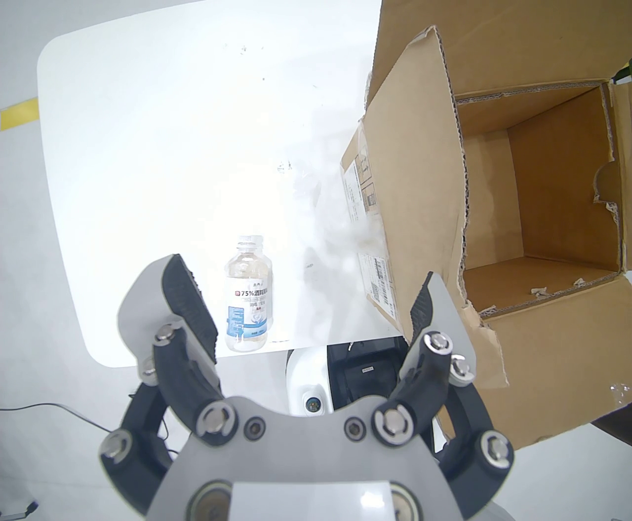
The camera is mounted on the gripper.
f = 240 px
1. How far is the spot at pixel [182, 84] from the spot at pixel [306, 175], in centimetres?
24.4cm
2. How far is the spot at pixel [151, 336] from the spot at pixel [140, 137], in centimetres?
42.1cm
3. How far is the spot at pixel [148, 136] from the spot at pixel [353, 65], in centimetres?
34.9cm
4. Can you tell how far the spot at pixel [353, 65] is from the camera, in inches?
14.2in
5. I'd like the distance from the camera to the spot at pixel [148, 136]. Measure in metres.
0.365m
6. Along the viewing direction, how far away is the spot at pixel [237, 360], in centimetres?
106.1cm
